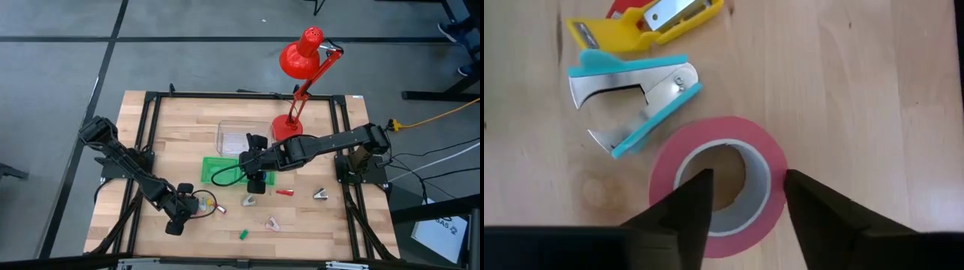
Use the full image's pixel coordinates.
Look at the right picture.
how should u move the fingers to reach the teal staple remover at (664, 90) (side, height, depth)
(Unit: inches) Digits only. Positive means right and down and forward.

[-1.6, -1.4, +0.9]

In this camera frame, is the yellow stapler at (645, 18) above or below where the gripper is pointing, i.e. should it move up or down?

up

How far in front of the end effector tip, along its axis, is the yellow stapler at (645, 18) in inches? Digits only.

1.3

Operator question: is the yellow stapler at (645, 18) to the gripper's left in this view? Write 1 for yes and 0 for no.

1

